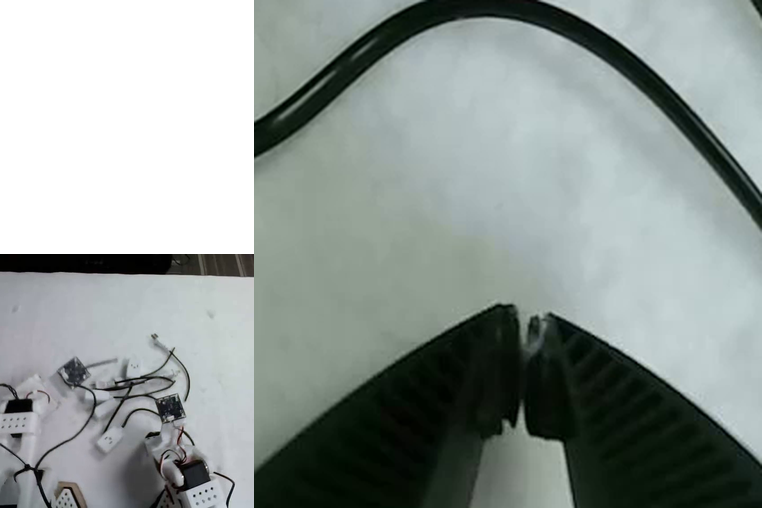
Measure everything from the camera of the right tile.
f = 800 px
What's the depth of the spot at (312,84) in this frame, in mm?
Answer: 141
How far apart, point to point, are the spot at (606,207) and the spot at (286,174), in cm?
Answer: 5.6
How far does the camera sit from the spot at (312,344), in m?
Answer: 0.142
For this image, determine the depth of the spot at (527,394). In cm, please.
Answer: 12.5
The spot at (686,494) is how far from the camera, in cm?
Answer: 9.0
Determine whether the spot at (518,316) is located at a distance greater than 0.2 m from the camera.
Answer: no
